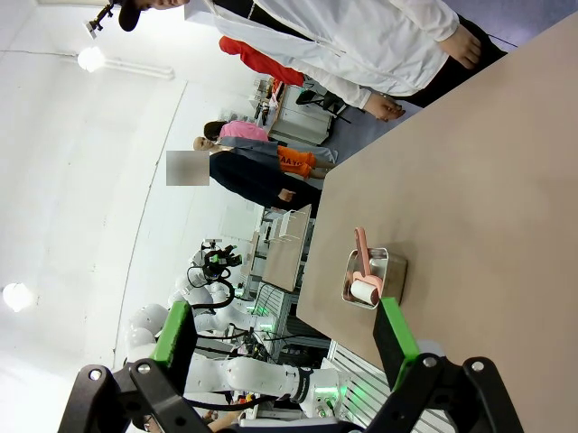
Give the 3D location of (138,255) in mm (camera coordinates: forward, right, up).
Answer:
(4864, -2433, -551)

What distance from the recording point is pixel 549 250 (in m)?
0.323

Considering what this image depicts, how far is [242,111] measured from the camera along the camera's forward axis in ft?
18.475

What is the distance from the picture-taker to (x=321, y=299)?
102.5cm

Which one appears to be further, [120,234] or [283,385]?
[120,234]

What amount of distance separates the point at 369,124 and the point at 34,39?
5769 mm

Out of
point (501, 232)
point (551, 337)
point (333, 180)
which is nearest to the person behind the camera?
point (551, 337)

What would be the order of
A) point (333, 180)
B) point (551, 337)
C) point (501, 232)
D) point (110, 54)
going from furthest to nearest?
point (110, 54)
point (333, 180)
point (501, 232)
point (551, 337)

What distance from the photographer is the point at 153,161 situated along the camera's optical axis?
505.5cm

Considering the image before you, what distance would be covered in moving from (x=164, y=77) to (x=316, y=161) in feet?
11.633

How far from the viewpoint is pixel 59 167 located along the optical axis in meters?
4.453

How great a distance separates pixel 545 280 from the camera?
0.319 m

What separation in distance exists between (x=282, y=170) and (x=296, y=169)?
0.485 ft

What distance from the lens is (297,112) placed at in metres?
4.021

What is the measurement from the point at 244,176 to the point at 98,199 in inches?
127.16

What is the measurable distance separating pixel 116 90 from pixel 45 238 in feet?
9.179

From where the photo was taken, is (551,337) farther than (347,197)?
No

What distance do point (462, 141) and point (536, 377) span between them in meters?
0.429

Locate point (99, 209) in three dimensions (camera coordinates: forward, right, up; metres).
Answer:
(4.684, -3.075, 0.187)

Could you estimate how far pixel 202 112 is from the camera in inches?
212.44

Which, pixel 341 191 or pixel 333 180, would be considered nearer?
pixel 341 191

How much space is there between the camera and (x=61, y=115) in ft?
14.734

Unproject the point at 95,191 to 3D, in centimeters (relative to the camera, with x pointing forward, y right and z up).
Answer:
(467.2, -316.9, 48.2)
